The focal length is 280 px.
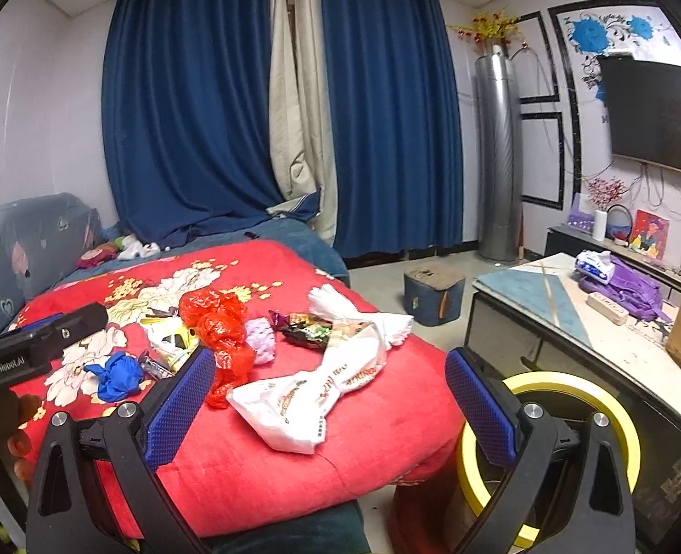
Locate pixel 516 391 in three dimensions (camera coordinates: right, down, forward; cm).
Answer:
(25.4, 16.4, 32.3)

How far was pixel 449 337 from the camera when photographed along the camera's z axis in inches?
50.78

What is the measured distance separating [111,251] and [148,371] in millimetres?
1500

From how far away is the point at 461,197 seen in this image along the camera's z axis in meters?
2.149

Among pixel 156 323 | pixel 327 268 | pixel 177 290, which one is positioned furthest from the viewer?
pixel 327 268

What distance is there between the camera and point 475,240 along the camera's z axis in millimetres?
2413

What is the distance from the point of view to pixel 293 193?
172.3cm

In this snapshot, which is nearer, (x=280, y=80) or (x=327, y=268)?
(x=327, y=268)

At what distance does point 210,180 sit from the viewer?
1626mm

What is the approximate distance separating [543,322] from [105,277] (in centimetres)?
116.6

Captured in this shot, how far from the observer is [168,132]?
1.361 m

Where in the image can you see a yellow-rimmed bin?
(626, 445)

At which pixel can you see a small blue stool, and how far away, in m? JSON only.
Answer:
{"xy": [435, 292], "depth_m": 1.310}

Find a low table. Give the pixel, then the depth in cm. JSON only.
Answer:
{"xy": [563, 319], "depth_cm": 58.3}

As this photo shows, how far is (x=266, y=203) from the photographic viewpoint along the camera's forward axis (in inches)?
69.87

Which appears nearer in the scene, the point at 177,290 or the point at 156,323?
the point at 156,323

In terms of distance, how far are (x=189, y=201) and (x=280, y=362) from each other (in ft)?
5.232

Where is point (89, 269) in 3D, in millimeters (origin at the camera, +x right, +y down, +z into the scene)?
(-1319, -31, 1046)

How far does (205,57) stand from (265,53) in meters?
0.419

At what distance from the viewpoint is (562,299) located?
2.236 feet

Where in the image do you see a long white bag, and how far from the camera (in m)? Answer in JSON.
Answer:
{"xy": [315, 393], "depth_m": 0.217}
